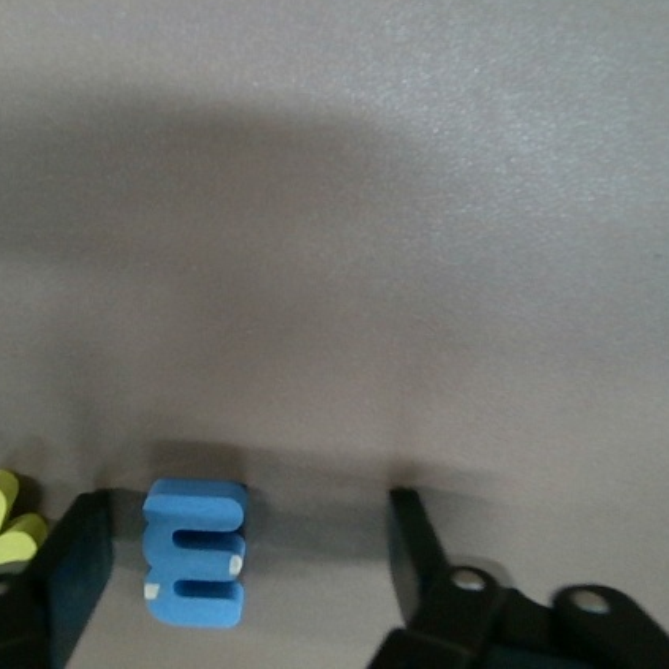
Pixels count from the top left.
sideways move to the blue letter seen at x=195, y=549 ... 1.2 cm left
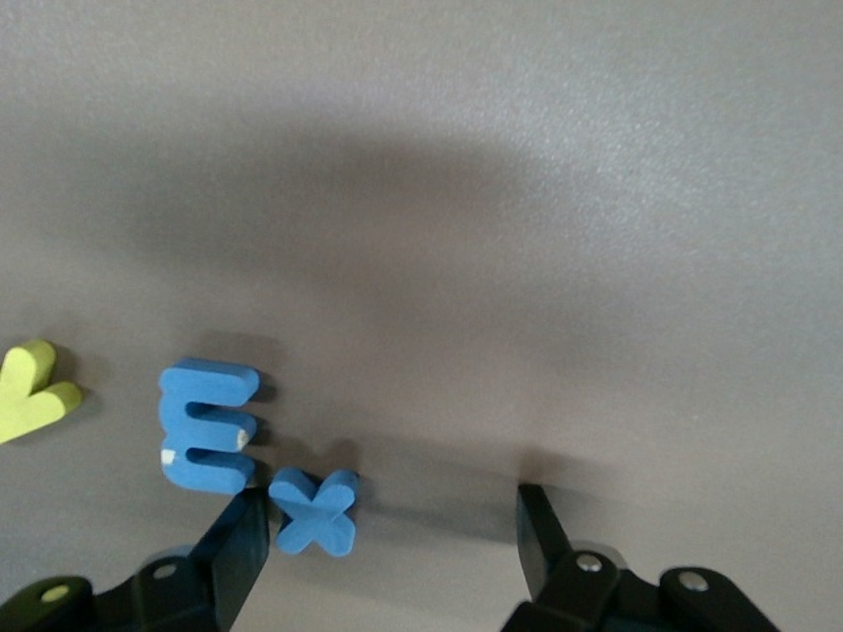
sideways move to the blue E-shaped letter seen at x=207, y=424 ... 4.8 cm left
